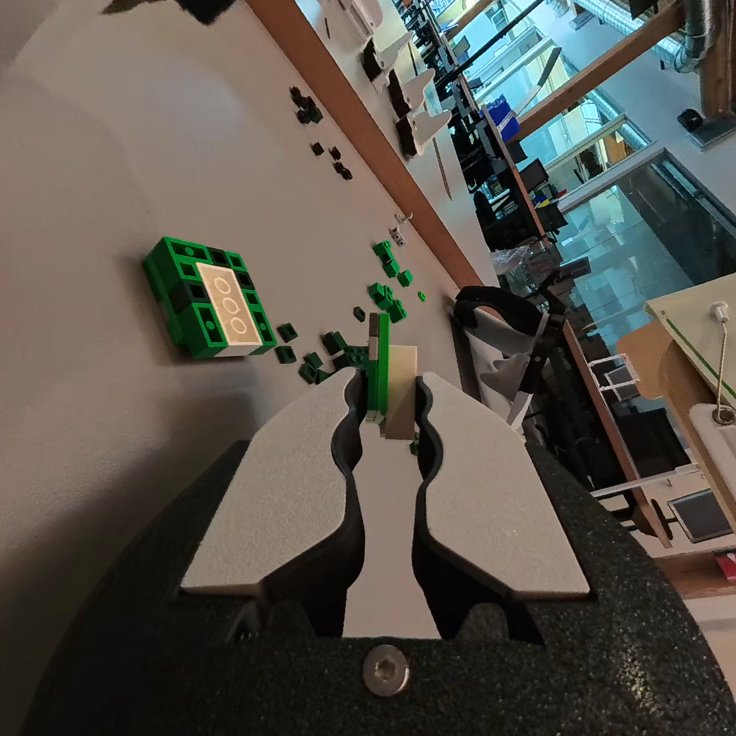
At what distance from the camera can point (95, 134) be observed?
0.510 feet

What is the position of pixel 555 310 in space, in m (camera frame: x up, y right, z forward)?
(0.057, 0.196, 0.397)

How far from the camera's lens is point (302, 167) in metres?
0.29

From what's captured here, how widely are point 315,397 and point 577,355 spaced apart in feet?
6.07

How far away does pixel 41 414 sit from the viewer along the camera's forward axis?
101 millimetres

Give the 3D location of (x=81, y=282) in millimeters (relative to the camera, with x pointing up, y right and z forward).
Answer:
(25, -86, 125)

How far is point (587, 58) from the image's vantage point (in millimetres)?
5174

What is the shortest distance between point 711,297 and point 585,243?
5.58m

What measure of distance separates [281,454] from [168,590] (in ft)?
0.11

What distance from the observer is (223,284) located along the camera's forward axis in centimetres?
14.8

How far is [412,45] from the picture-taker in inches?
48.42

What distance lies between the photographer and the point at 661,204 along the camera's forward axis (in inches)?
178.78

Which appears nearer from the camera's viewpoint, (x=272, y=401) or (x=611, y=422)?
(x=272, y=401)

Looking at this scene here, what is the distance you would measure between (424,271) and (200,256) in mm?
316

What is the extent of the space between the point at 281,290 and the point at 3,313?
0.376ft

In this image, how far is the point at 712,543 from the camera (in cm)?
237.5

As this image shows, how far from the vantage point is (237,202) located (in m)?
0.21

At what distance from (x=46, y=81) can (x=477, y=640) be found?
210mm

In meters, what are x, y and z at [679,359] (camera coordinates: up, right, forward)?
(0.005, 0.227, 0.269)
